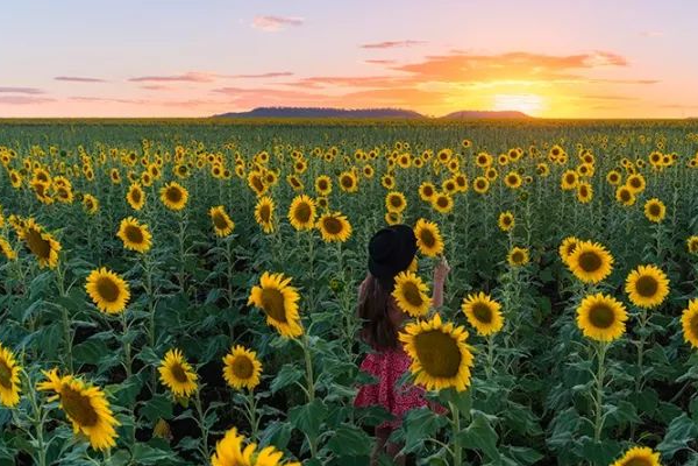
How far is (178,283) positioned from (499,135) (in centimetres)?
3075

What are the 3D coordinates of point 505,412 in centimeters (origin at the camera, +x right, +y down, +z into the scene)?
(101, 116, 494)

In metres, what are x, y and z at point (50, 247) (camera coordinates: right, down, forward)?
(-2.24, 0.12, 6.16)

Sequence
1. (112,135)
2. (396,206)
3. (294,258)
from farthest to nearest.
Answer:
1. (112,135)
2. (396,206)
3. (294,258)

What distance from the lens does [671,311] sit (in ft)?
31.5

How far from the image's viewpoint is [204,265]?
12.1 metres

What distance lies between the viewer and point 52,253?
241 inches

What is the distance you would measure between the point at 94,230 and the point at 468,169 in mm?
10282

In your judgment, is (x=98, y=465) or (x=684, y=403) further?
(x=684, y=403)

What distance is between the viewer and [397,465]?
16.9 ft

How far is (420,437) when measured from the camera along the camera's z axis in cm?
326

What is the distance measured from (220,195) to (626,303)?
9.54 meters

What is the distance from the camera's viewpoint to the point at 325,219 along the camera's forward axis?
8570 mm

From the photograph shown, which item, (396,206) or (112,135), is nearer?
(396,206)

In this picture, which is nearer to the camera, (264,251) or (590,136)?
(264,251)

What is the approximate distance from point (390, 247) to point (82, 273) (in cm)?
277

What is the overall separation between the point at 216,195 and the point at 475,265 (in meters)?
6.91

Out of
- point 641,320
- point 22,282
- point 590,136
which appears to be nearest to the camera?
point 641,320

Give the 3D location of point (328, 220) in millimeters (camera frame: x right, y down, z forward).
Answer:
(-211, -128, 8598)

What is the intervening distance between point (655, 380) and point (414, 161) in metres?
12.2

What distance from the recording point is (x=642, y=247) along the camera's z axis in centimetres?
1194

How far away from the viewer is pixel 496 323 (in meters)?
4.93

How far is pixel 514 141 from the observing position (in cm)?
3286
